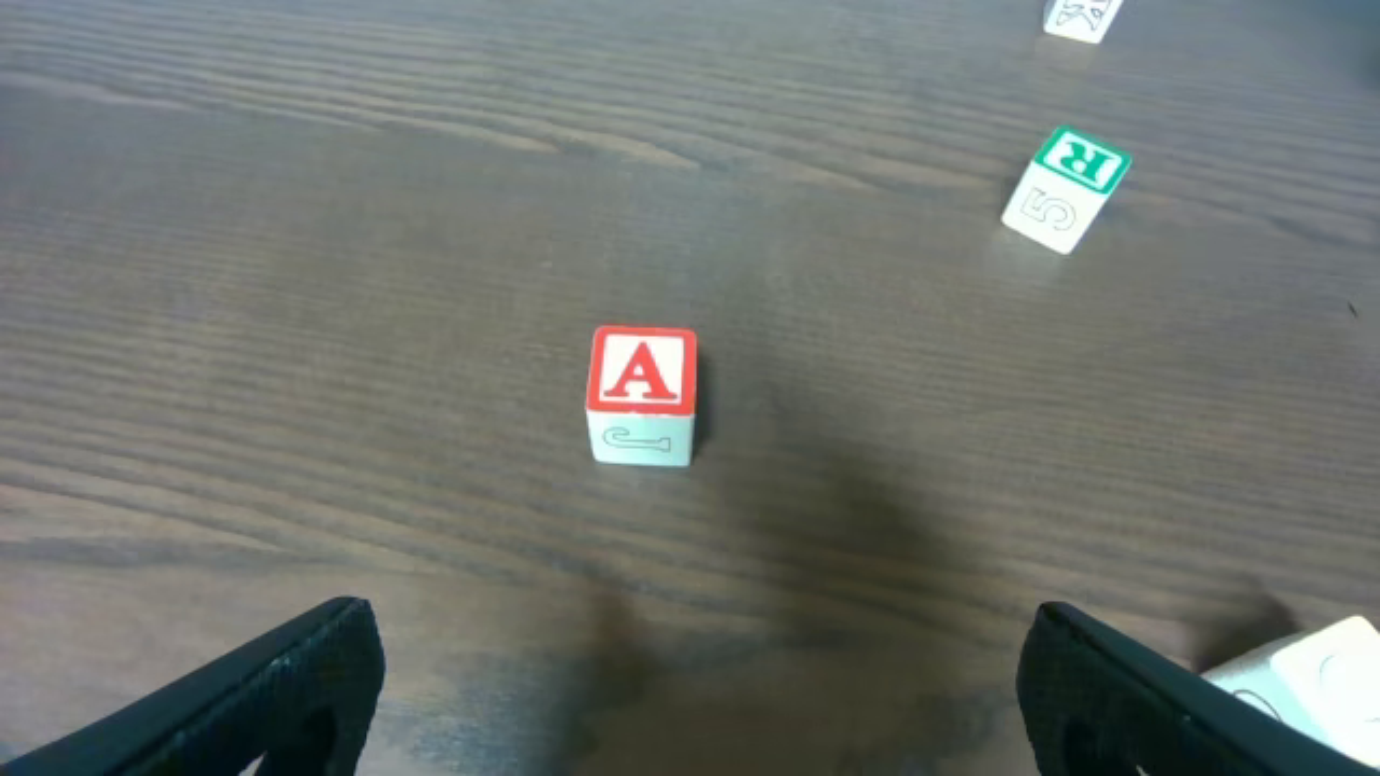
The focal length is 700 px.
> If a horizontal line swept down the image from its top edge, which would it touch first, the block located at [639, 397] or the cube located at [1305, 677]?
The block.
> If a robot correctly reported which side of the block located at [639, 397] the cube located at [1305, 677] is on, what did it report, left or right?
Right.
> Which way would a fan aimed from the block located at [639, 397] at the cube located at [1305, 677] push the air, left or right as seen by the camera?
Right.
